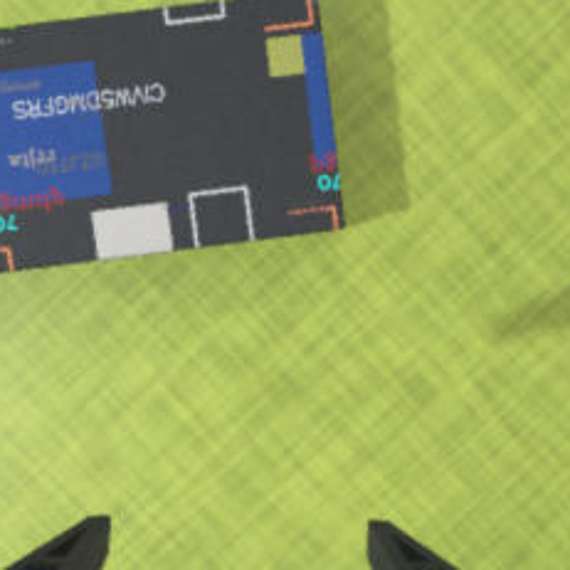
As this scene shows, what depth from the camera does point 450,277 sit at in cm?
28.3

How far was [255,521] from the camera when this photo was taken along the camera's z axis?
0.284 metres

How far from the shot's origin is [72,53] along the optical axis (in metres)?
0.242

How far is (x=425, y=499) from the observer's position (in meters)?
0.287

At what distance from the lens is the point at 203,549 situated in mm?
284

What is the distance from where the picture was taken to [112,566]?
0.927 ft
